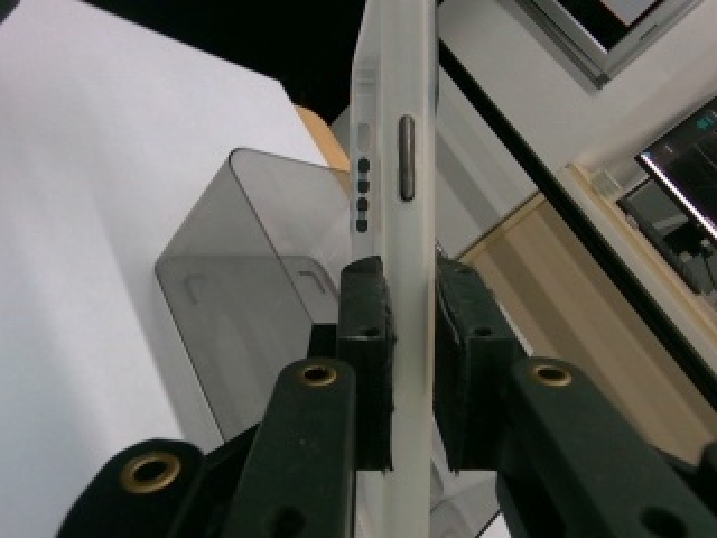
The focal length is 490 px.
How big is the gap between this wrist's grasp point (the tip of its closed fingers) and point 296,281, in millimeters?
294

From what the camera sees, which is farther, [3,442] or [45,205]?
[45,205]

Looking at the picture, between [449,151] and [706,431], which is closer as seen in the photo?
[706,431]

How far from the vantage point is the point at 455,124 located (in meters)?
1.54

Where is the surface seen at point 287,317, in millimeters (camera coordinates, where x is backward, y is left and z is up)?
(-235, 34, -23)

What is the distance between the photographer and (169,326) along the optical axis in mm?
293

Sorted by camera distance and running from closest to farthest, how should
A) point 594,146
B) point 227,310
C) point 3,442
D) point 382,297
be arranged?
1. point 382,297
2. point 3,442
3. point 227,310
4. point 594,146

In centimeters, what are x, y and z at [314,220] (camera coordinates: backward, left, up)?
(-39.1, 3.5, 3.9)

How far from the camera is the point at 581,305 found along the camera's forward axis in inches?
53.67

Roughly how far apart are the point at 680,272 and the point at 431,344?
1616 millimetres

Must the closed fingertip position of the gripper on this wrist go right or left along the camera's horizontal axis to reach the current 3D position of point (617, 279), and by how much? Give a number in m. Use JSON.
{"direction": "right", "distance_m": 0.538}

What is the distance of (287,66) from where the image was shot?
4.995 ft

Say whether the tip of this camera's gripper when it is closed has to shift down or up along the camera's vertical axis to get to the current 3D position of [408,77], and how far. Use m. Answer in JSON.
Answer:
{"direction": "up", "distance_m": 0.041}

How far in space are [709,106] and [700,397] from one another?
3.031 ft

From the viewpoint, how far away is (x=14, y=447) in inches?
8.07

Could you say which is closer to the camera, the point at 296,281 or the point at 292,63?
the point at 296,281

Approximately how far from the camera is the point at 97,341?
25.7cm

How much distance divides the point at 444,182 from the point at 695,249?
0.90m

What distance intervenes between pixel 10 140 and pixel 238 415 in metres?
0.22

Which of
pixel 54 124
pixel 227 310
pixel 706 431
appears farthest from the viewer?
pixel 706 431

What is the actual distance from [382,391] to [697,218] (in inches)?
70.78

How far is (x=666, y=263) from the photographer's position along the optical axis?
139.5 centimetres

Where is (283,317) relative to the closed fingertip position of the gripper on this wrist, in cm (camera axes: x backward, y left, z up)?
(-12.5, 4.6, -1.7)

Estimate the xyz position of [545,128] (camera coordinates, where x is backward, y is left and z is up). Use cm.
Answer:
(-137.8, -53.4, 40.0)

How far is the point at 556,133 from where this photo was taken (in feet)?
4.46

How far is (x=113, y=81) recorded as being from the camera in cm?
40.1

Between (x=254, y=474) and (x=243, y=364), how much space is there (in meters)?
0.21
